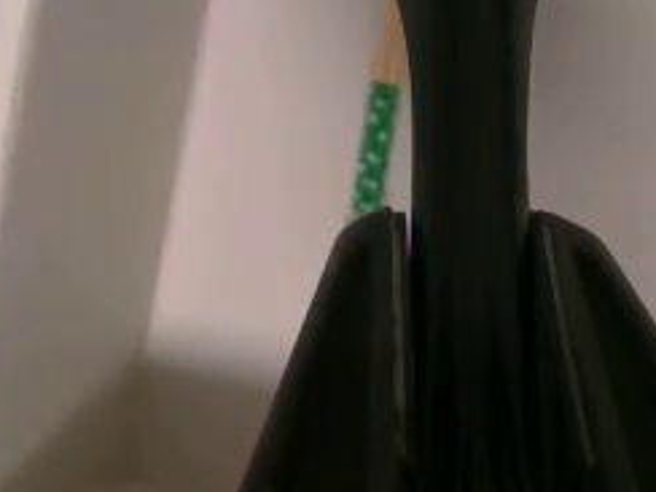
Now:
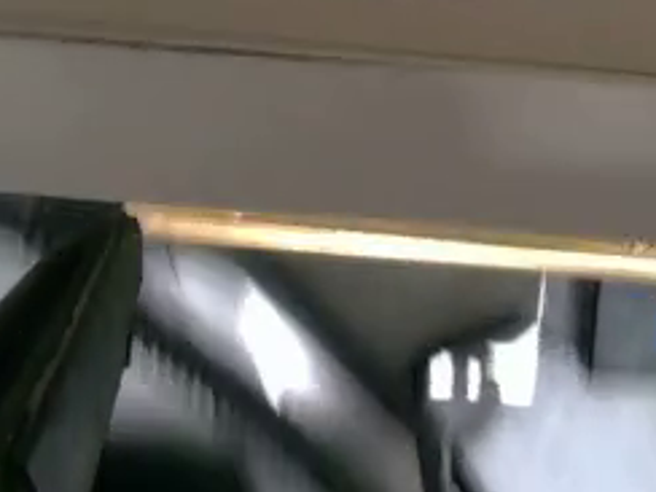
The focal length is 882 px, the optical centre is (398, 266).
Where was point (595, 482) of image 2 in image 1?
out of view
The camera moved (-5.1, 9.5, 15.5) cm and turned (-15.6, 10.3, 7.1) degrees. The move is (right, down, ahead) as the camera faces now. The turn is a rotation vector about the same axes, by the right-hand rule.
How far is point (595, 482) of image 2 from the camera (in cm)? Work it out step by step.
Match in image 1: out of view, so can't triangulate
Depth by eye ≈ 78.5 cm
